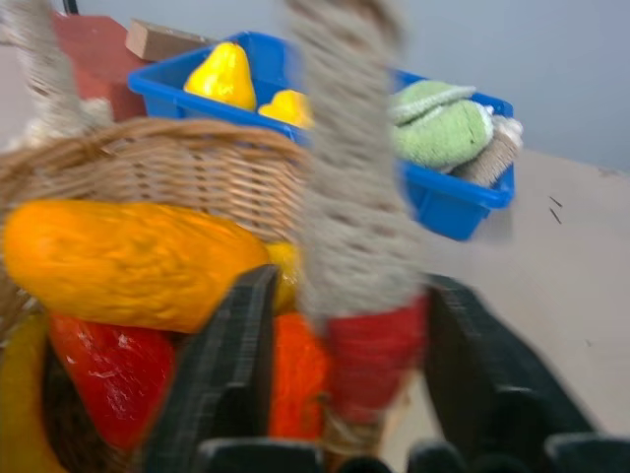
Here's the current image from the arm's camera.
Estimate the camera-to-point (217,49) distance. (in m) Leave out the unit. 0.369
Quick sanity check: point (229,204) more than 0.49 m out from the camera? nope
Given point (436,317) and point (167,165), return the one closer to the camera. point (436,317)
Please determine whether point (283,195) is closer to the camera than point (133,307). nope
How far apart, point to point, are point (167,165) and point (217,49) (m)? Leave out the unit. 0.200
